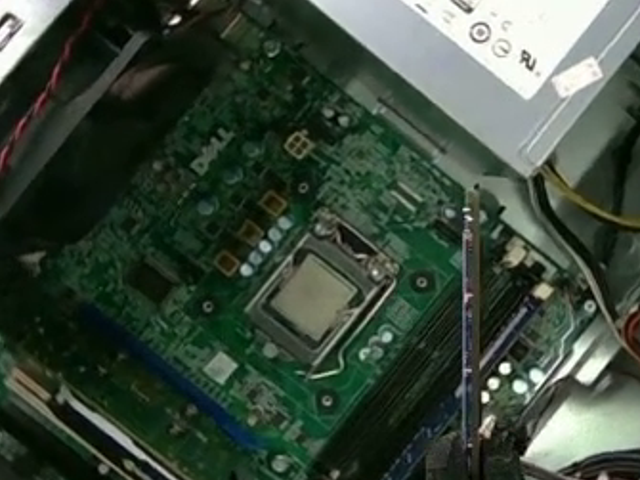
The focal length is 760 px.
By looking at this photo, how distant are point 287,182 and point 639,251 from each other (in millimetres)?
184

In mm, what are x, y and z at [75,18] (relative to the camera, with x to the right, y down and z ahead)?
(-72, -66, 231)

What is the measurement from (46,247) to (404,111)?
17.4 centimetres

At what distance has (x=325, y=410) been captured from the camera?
38.7 cm

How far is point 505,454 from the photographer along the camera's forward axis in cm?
14.6

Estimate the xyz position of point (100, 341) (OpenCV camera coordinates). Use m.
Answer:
(-0.100, 0.046, 0.370)

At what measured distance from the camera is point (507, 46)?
22.7 cm

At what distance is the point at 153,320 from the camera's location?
0.39m

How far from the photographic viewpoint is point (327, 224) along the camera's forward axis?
0.38 m

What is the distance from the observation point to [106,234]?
1.278ft

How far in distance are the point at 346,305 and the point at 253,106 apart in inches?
4.25

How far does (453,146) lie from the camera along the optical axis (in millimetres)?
376

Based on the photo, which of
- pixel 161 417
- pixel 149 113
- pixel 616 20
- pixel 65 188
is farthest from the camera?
pixel 161 417

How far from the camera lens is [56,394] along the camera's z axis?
0.33 meters

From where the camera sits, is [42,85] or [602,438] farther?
[602,438]

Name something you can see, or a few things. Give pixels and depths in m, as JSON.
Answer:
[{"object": "processor socket", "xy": [318, 301], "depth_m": 0.378}]

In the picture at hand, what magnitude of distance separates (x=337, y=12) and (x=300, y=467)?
9.54 inches

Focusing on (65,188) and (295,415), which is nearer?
(65,188)
